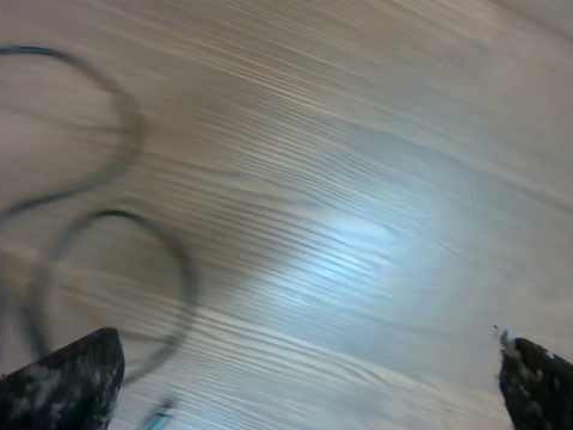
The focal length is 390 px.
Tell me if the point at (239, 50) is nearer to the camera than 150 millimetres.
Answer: No
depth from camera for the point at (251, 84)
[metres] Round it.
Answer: About 0.36 metres
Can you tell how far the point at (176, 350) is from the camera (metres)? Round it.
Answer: About 0.35 metres
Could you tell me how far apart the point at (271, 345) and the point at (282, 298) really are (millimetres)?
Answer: About 44 millimetres
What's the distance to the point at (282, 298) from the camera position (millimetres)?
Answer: About 356 millimetres
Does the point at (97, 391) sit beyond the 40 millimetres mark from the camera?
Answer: Yes
